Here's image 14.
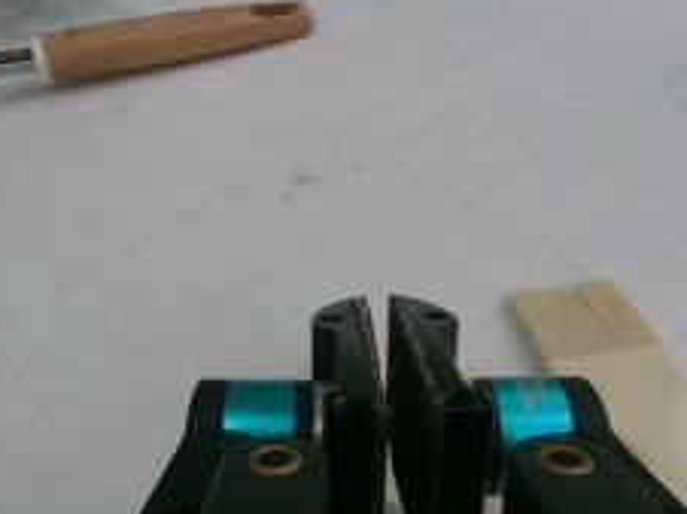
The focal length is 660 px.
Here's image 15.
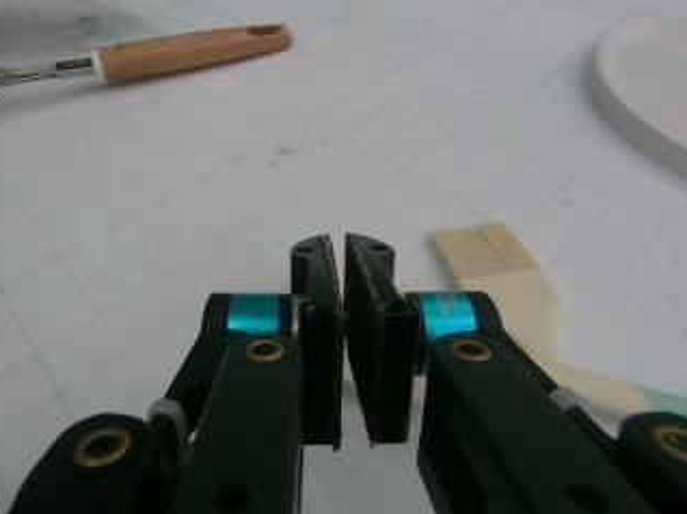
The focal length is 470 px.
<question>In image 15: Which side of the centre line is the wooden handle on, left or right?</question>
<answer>left</answer>
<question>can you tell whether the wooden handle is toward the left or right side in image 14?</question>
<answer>left</answer>
